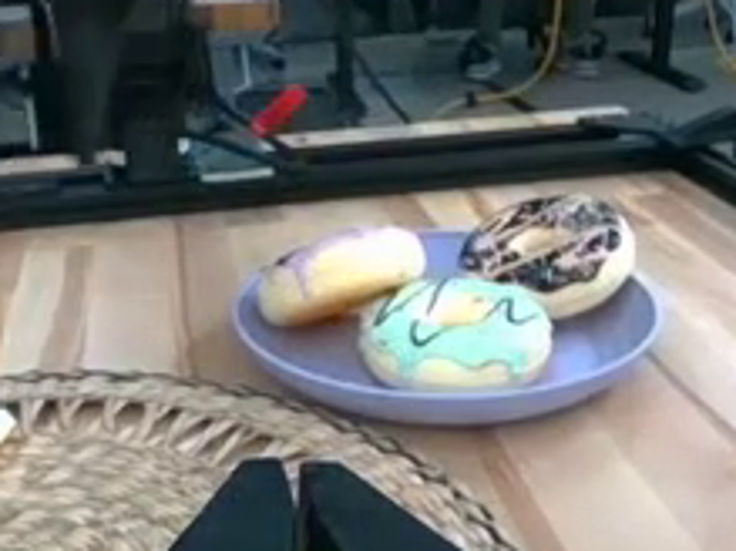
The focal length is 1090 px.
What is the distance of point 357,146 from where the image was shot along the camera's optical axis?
820mm

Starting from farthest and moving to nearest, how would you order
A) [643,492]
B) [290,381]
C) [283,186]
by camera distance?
[283,186]
[290,381]
[643,492]

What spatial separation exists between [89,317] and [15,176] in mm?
225

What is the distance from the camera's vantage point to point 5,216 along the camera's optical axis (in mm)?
730

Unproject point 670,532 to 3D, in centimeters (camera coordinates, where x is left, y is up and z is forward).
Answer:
(-10.5, -9.1, 39.9)

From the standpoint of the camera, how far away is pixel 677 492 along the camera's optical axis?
42.3cm

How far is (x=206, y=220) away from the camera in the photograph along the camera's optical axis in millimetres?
734

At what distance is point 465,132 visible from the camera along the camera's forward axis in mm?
845

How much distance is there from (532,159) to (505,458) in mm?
389

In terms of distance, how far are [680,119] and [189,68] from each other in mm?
354

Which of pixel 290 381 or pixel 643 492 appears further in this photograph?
pixel 290 381

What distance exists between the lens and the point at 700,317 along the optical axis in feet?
1.873

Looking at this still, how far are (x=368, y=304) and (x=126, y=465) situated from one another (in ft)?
0.520

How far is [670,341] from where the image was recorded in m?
0.546

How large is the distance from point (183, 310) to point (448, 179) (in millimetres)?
260

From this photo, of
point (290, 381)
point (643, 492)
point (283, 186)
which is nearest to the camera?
point (643, 492)

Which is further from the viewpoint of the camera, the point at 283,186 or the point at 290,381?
the point at 283,186

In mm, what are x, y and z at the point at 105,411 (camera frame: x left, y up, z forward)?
(117, -60, 472)

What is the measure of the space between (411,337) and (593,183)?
0.350 metres

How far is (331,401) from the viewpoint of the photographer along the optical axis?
476mm

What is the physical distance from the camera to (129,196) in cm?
74.2

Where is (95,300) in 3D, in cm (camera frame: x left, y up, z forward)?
(15.4, -1.4, 60.3)
